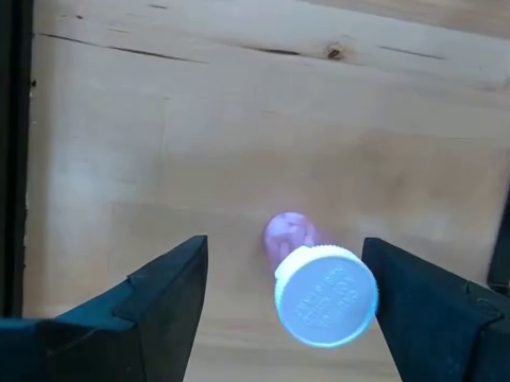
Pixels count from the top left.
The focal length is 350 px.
The left/right displacement of the white cap at (325, 287) relative to the tool tip is 6 mm to the right.
Relative to the camera, the white cap at (325, 287) sits at a depth of 85 mm.
